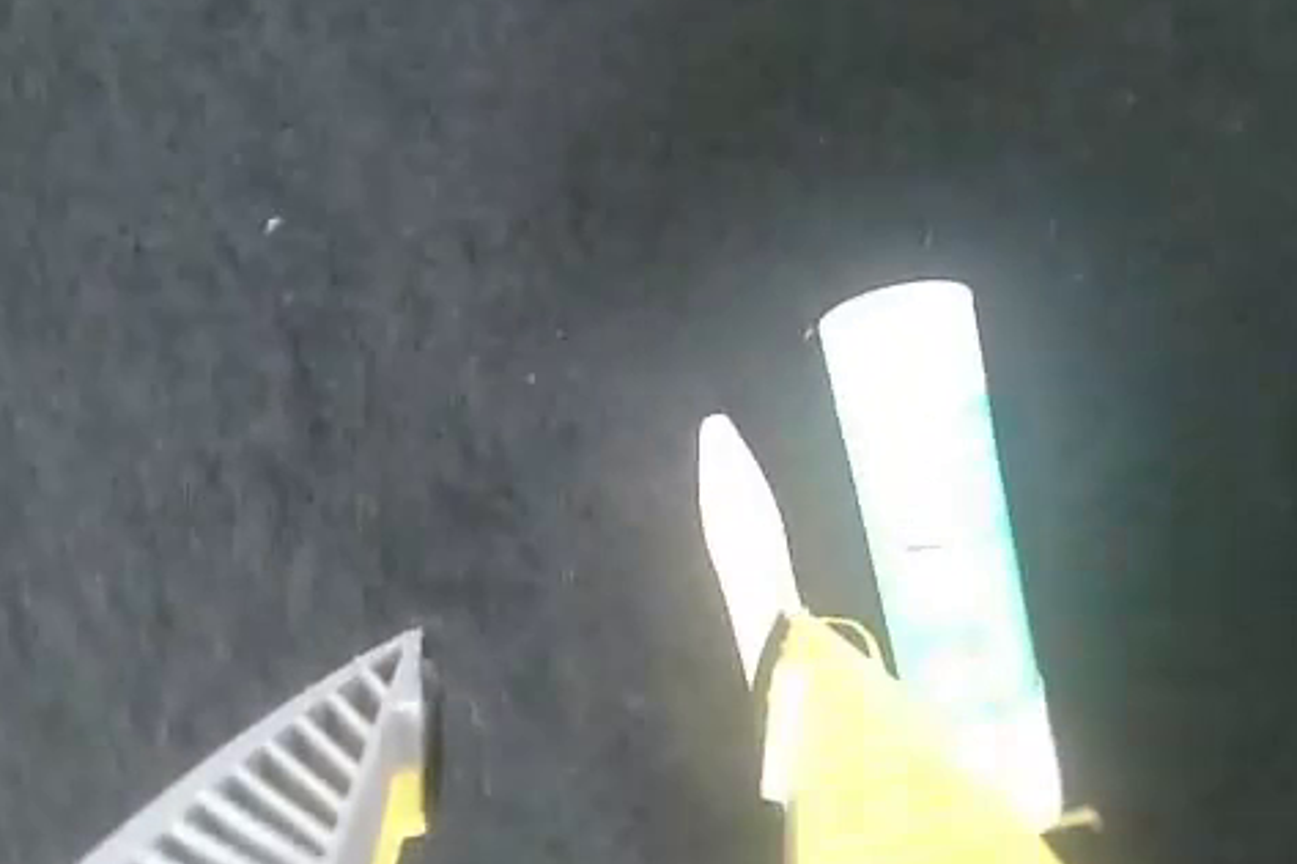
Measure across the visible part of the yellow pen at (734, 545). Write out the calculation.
Actual size ≈ 1.2 cm
Endpoints: (707, 553), (784, 533)
Size in pixels = √((784 − 707)² + (553 − 533)²) = 80 px
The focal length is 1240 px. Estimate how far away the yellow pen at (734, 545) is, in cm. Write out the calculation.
Distance = focal length × actual size / size in pixels = 1240 × 1.2 / 80 = 18.6 cm
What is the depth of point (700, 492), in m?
0.183
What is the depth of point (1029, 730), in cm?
18.1
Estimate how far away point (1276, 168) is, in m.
0.166
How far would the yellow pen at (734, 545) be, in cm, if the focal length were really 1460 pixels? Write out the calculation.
Distance = focal length × actual size / size in pixels = 1460 × 1.2 / 80 = 21.9 cm
